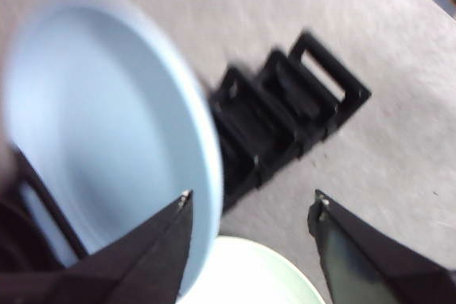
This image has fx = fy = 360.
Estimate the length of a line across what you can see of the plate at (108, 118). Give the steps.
Actual size ~ 18.9 cm
Edge pixels: (35, 11), (206, 256)
Size in pixels = sqrt((206 - 35)**2 + (256 - 11)**2) = 299 px
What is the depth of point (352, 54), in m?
0.623
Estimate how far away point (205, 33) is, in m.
0.529
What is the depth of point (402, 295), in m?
0.070
